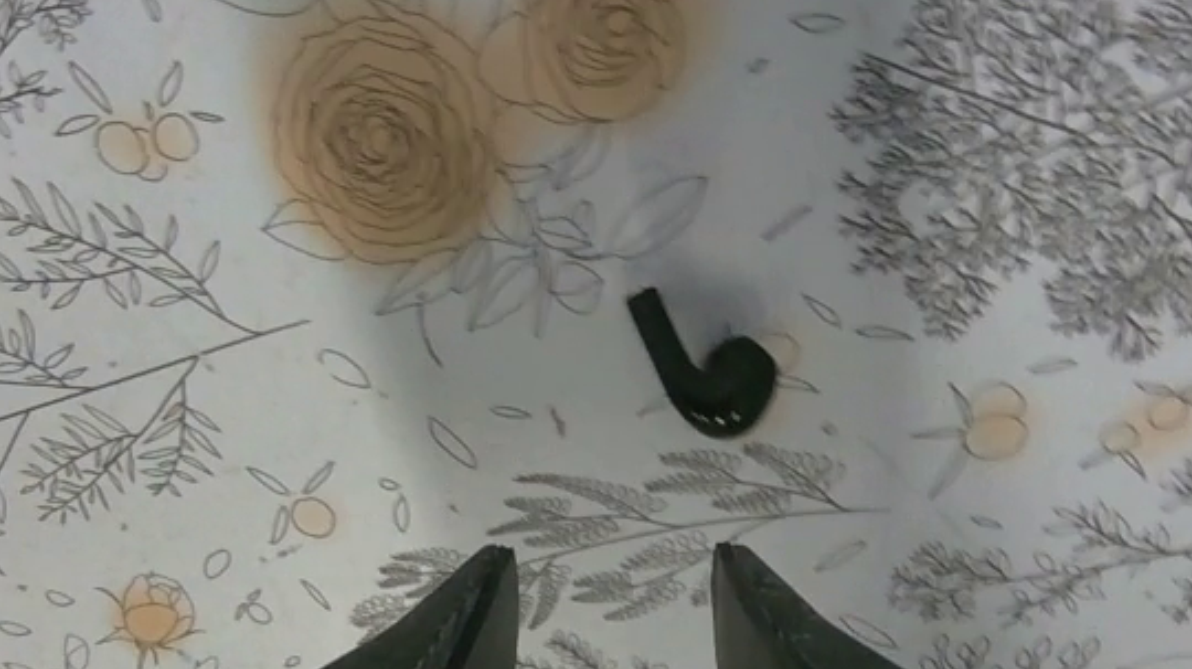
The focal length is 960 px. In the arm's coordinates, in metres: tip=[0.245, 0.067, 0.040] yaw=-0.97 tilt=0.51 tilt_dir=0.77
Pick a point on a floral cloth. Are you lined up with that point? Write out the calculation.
Floral cloth: pixel (184, 208)
Going straight down, the gripper lands at: (633, 468)
Offset right in the picture: about -0.081 m
Offset up in the picture: about 0.050 m
Picture right, in the arm's axes = (cos(yaw), sin(yaw)) = (cos(-0.97), sin(-0.97)) = (0.565, -0.825)
Picture up, in the arm's axes = (-sin(yaw), cos(yaw)) = (0.825, 0.565)
Move = offset right * picture right + offset up * picture up = -0.081 * (0.565, -0.825) + 0.050 * (0.825, 0.565) = (-0.005, 0.095) m
Target = tip + move = (0.245, 0.067) + (-0.005, 0.095) = (0.240, 0.162) m
Length of the move = sqrt((-0.005)^2 + 0.095^2) = 0.095 m
Lined up (within 0.02 m)? 0.095 >= 0.02, so no
